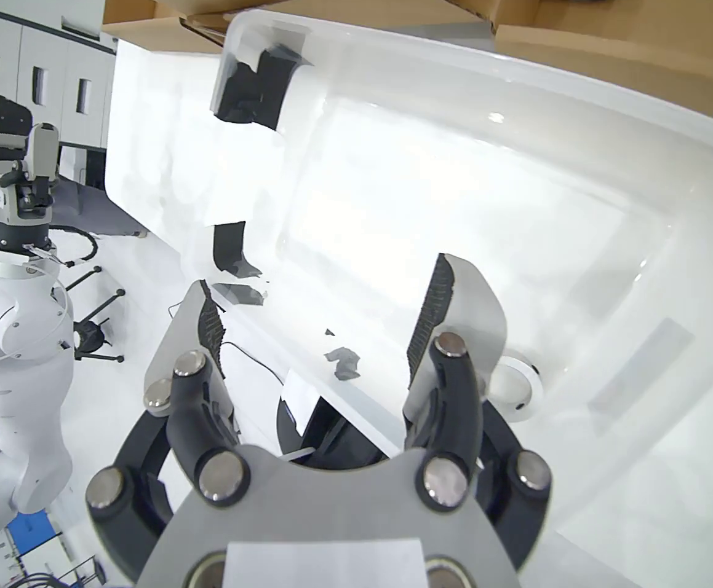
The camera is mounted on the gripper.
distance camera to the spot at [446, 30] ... 14.5 centimeters
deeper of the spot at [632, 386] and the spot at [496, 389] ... The spot at [496, 389]
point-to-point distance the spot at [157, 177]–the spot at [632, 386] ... 57.4 centimeters
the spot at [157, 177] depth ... 40.5 centimeters
